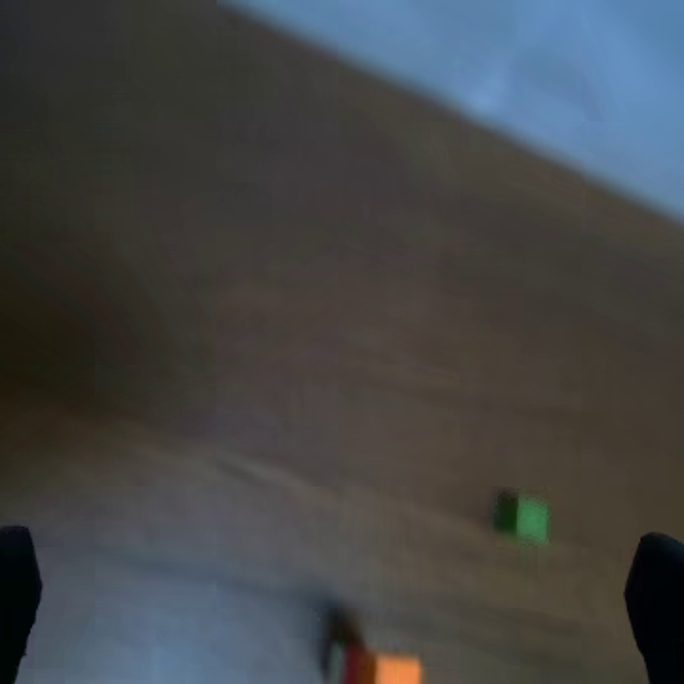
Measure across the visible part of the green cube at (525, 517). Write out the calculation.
Actual size ≈ 3.8 cm
Edge pixels: (496, 517), (548, 517)
Apparent size = 548 − 496 = 52 px
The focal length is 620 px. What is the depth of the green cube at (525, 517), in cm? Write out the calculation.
Distance from the camera = focal length × actual size ÷ apparent size = 620 × 3.8 ÷ 52 = 45.3 cm
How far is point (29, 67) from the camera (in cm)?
44.1
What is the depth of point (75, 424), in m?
0.382
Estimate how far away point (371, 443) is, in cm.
45.2
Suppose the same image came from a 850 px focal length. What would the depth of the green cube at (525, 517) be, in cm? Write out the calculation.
Distance from the camera = focal length × actual size ÷ apparent size = 850 × 3.8 ÷ 52 = 62.1 cm
